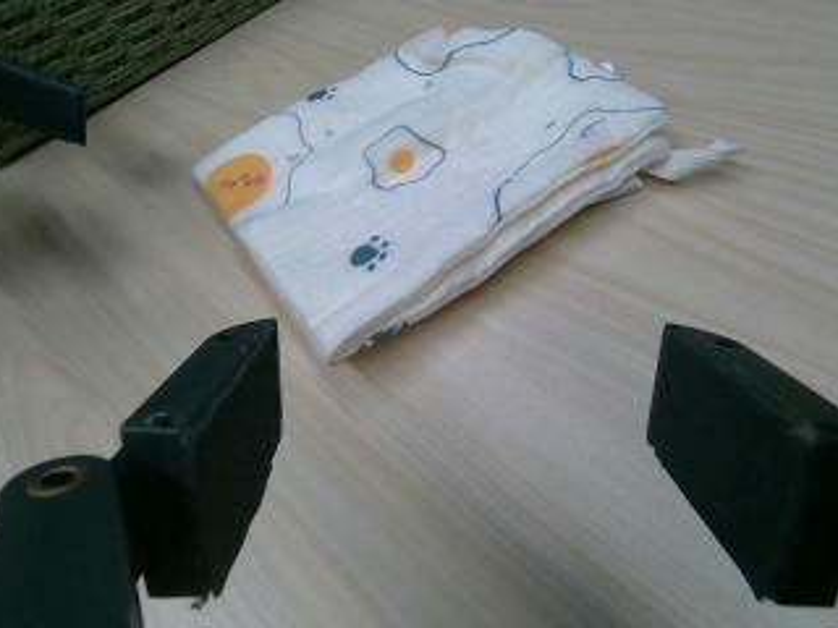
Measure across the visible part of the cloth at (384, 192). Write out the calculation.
Actual span ≈ 14.8 cm
Edges: (261, 268), (594, 65)
Span in the image = sqrt((594 - 261)^2 + (268 - 65)^2) = 390 px
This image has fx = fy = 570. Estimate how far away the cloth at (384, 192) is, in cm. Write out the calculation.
Distance = focal length * actual span / span in the image = 570 * 14.8 / 390 = 21.6 cm
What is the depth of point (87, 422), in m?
0.198
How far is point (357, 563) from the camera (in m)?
0.149
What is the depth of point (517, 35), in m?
0.232
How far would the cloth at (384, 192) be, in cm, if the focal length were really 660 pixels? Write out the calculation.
Distance = focal length * actual span / span in the image = 660 * 14.8 / 390 = 25.0 cm
